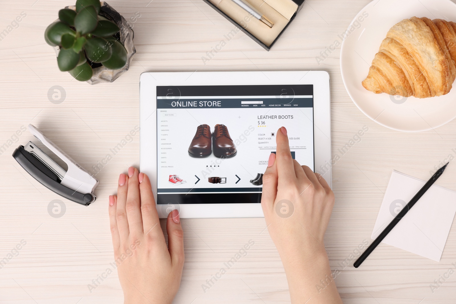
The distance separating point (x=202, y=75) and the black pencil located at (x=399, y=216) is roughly 308 mm.
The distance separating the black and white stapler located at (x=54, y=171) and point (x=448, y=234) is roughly 503 mm.
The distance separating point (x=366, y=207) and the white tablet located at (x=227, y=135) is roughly 203 mm.
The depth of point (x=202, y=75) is 402 mm.
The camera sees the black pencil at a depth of 397 mm.
